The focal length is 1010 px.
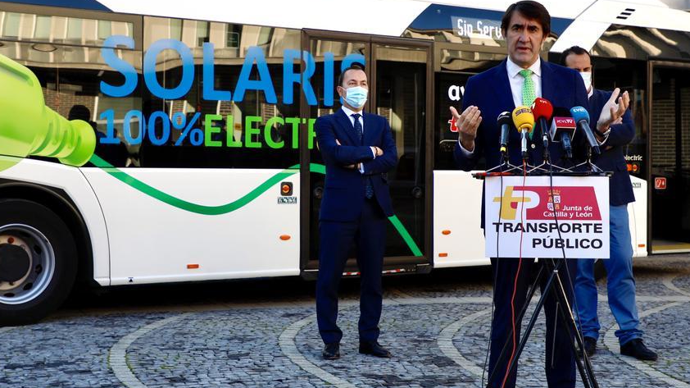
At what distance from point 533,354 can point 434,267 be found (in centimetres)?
325

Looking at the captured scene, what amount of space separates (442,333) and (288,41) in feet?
10.2

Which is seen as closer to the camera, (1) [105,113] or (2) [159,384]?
(2) [159,384]

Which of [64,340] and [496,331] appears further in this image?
[64,340]

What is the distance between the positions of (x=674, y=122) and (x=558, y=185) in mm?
8576

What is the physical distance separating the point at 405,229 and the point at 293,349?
10.0ft

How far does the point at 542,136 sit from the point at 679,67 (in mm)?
7964

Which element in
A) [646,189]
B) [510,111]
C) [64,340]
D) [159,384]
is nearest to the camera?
[510,111]

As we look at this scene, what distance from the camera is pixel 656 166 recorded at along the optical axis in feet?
38.0

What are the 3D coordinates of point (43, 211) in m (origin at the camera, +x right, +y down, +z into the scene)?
(-2.38, 0.14, 8.04)

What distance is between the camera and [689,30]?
463 inches

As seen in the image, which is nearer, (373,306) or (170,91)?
(373,306)

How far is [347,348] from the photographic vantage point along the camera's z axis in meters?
7.00

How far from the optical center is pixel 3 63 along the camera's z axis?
7810 mm

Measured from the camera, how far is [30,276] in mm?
8134

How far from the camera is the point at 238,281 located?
1134 cm

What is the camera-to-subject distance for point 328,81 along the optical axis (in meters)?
9.31

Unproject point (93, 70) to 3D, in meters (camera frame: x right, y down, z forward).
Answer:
(-2.04, -1.00, 8.21)

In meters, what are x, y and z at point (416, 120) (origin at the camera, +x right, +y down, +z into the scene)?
(0.70, -0.71, 9.84)

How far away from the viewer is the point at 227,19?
8824 millimetres

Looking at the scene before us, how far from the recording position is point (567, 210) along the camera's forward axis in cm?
421

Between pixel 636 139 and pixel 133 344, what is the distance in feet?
20.7

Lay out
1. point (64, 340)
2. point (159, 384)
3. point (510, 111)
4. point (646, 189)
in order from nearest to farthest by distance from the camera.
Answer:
point (510, 111) < point (159, 384) < point (64, 340) < point (646, 189)
